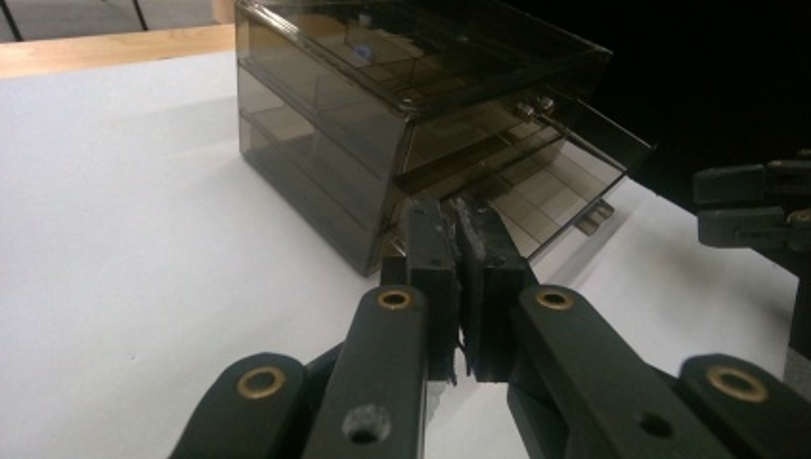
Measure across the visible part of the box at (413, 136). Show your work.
True span ~ 28.8 cm
Edges: (241, 136), (632, 136)
Span in the image = 632 - 241 = 391 px
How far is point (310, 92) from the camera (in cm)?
20.5
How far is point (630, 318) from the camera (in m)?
0.268
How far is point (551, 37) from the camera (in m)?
0.328
